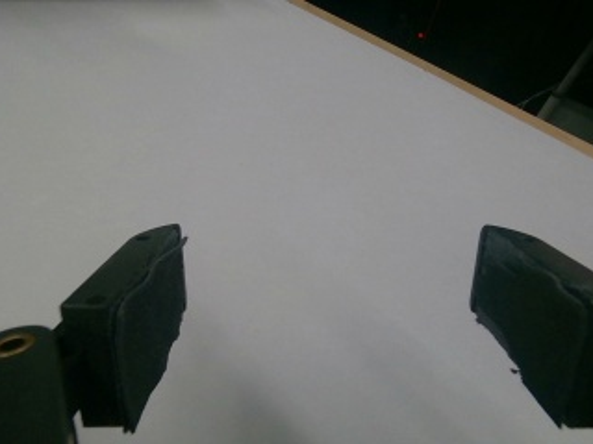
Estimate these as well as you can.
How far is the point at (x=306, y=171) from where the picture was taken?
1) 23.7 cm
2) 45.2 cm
1)
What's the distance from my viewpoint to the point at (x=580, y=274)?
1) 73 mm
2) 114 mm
1)
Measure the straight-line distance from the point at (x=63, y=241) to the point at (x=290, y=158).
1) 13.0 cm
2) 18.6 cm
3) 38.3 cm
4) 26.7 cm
1)
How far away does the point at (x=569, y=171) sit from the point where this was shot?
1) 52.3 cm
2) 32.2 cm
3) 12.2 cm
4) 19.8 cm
2)
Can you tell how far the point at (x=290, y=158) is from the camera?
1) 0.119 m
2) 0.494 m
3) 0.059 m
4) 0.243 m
4)
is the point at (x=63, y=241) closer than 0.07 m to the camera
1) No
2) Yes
1)
